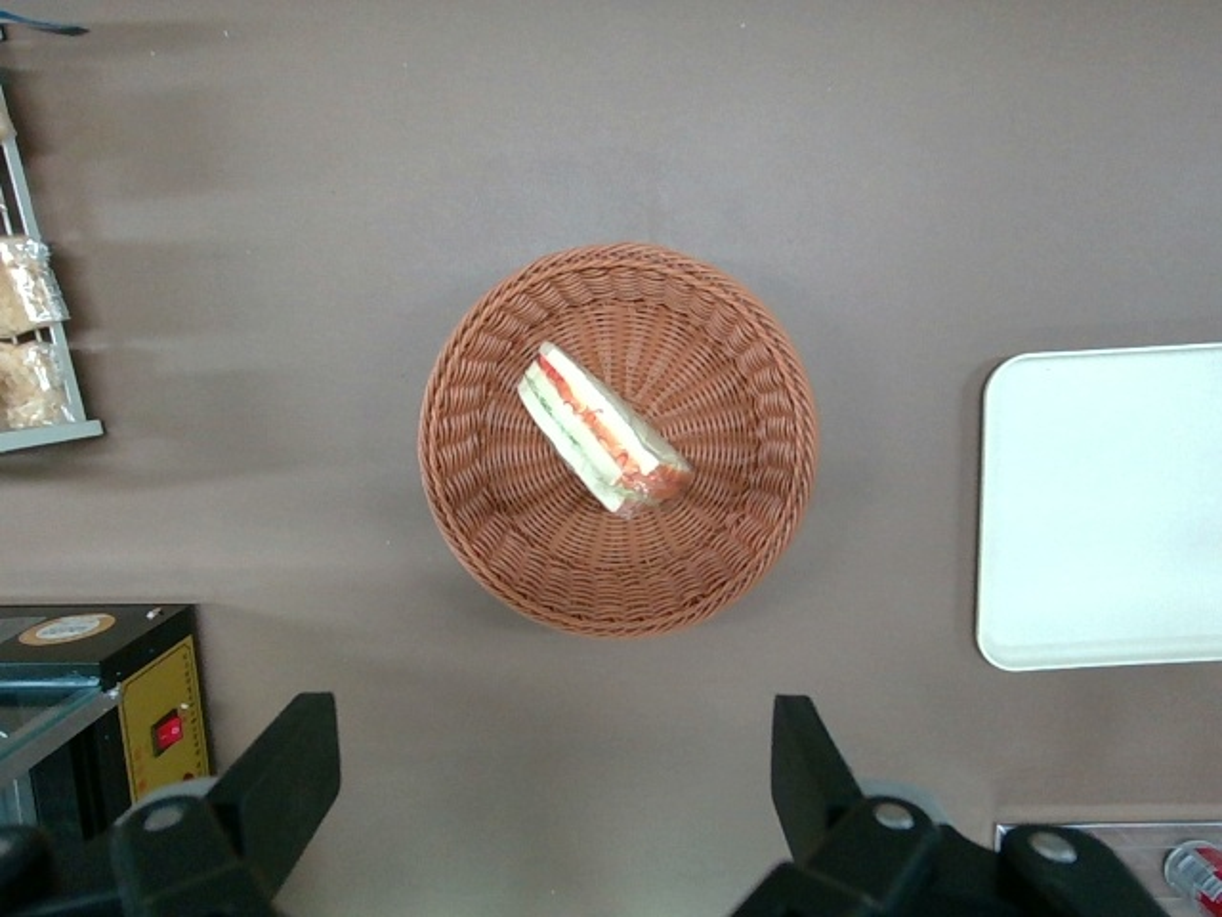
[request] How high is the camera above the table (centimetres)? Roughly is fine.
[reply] 60 cm
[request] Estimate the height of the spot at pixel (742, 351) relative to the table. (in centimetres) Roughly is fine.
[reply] 3 cm
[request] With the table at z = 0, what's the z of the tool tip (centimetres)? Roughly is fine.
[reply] 45 cm
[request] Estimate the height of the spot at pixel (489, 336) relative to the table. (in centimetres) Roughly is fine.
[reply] 4 cm
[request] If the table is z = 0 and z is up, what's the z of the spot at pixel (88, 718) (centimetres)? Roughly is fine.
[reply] 15 cm
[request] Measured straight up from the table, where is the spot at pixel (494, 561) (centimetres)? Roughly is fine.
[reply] 4 cm
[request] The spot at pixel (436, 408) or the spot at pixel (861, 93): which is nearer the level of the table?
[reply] The spot at pixel (861, 93)
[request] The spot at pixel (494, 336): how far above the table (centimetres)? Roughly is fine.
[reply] 4 cm
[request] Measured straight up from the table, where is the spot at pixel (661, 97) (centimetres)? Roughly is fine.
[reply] 0 cm
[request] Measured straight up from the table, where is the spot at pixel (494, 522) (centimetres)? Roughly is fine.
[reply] 2 cm
